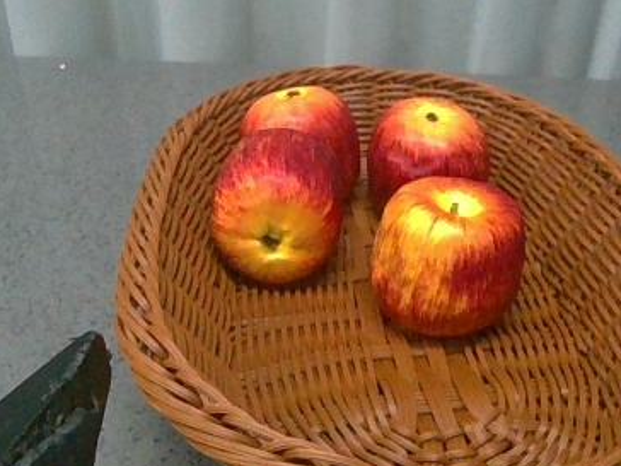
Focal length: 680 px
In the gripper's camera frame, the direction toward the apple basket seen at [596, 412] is down.
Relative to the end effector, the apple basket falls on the right.
